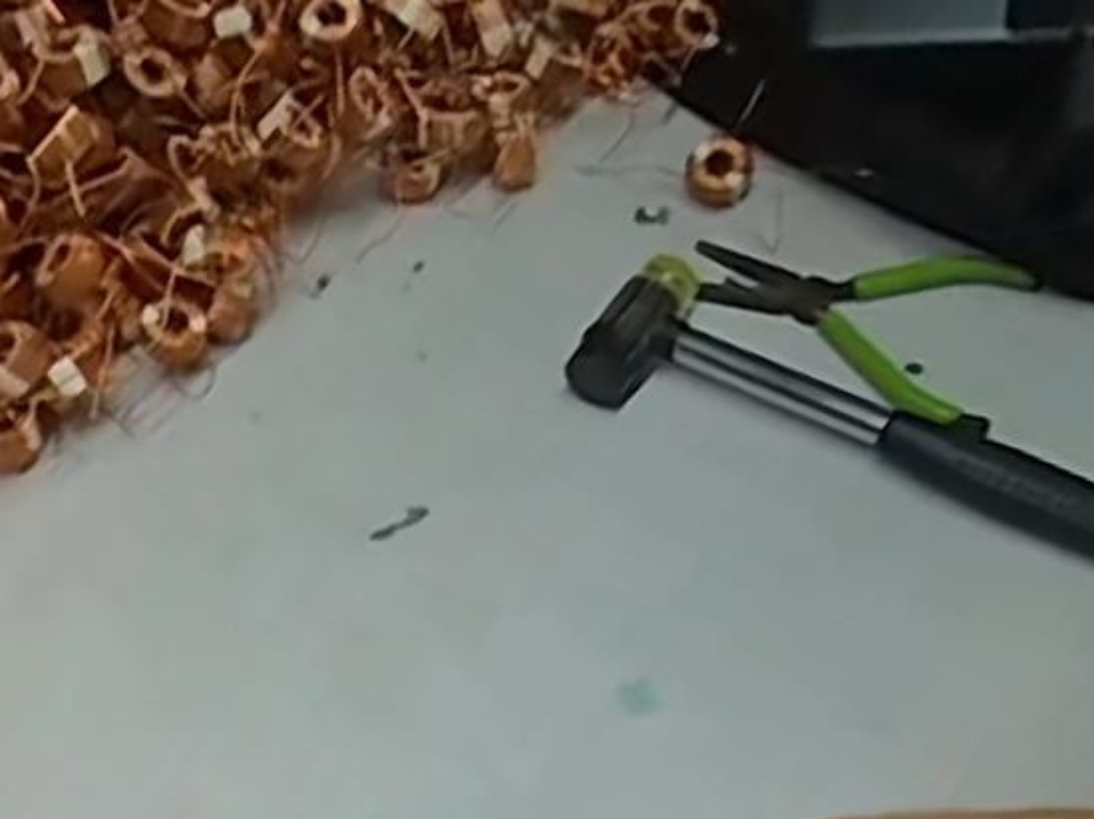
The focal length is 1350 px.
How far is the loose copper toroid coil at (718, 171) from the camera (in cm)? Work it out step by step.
Edge pixels: (718, 135), (718, 209)
Actual size across the line of sight ≈ 2.8 cm
Size in the image = 209 - 135 = 74 px
Distance = focal length × actual size / size in the image = 1350 × 2.8 / 74 = 51.1 cm
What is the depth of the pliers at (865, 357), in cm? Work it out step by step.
Edge pixels: (696, 245), (1037, 290)
Actual size across the line of sight ≈ 12.3 cm
Size in the image = √((1037 - 696)² + (290 - 245)²) = 344 px
Distance = focal length × actual size / size in the image = 1350 × 12.3 / 344 = 48.3 cm
